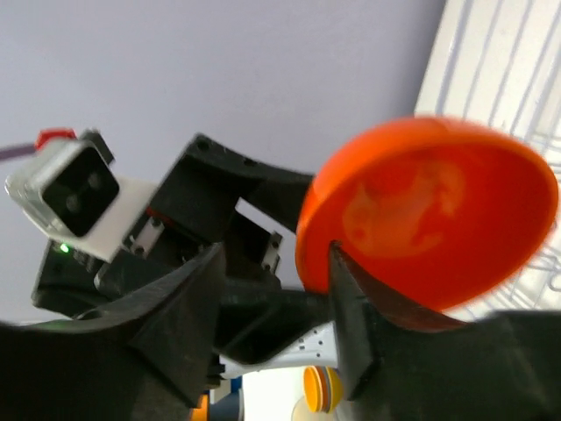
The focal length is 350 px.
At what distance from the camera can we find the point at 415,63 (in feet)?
2.116

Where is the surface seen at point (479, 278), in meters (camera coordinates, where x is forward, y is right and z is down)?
(0.175, 0.098, 0.036)

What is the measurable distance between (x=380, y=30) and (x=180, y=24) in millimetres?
345

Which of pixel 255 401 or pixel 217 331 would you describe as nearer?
pixel 217 331

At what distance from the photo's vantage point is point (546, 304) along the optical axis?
0.369 metres

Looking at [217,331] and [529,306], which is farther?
[529,306]

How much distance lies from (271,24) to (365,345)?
61.1cm

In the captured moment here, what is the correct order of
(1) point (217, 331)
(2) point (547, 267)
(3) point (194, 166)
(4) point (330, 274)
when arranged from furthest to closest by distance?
(2) point (547, 267)
(3) point (194, 166)
(1) point (217, 331)
(4) point (330, 274)

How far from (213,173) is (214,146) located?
18 millimetres

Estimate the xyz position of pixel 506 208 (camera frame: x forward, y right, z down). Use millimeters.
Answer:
(157, 101, 0)

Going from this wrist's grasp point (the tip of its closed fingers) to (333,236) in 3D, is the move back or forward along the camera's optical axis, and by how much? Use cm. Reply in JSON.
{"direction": "forward", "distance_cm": 2.5}

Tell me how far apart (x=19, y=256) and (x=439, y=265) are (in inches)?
31.13

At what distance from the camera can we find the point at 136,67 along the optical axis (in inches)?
22.69

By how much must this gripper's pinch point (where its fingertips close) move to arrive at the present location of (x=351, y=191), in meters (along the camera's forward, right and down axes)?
(0.024, 0.037, -0.027)

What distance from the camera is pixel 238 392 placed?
8.852ft

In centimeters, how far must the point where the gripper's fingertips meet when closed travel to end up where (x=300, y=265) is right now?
1.4

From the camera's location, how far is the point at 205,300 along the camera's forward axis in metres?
0.113

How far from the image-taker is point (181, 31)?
0.562 m

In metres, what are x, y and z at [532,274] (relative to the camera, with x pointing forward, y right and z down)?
(0.387, 0.278, 0.074)

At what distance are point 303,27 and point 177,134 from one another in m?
0.295

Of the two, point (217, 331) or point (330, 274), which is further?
point (217, 331)

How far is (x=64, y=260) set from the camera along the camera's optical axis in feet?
0.751

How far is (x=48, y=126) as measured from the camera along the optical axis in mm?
599

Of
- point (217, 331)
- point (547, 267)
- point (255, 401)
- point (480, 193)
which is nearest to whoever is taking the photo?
point (480, 193)

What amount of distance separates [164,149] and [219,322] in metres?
0.535

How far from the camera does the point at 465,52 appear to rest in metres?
0.510

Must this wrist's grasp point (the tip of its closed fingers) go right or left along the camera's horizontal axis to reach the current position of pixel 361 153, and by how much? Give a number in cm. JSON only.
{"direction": "right", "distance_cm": 3.3}
